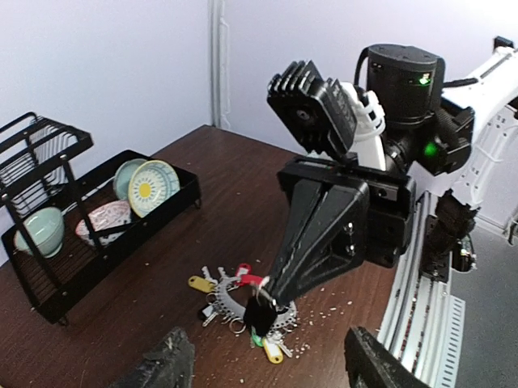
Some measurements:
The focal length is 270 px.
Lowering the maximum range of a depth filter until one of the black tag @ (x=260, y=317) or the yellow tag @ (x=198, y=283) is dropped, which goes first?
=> The yellow tag.
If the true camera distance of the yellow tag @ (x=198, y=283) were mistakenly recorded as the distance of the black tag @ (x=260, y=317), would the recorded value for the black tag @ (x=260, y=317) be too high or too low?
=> Too high.
